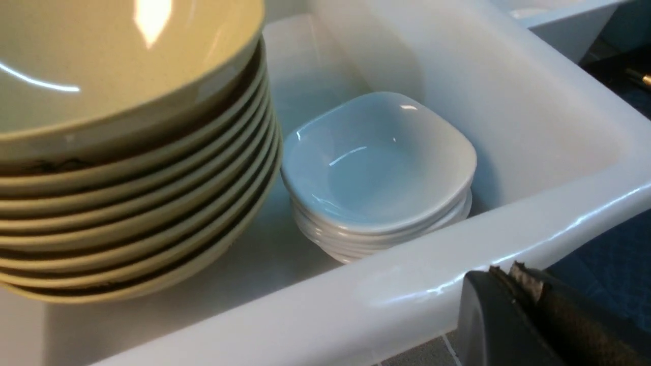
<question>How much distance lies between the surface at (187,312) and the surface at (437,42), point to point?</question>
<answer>0.277 m</answer>
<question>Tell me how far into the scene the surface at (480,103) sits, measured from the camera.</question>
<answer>0.325 m</answer>
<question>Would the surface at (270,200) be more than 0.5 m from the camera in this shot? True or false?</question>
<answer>False</answer>
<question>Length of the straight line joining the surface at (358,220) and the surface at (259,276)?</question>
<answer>0.110 m</answer>
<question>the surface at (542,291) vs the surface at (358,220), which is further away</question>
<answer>The surface at (358,220)</answer>
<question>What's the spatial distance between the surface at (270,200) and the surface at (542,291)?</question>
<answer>0.317 m</answer>
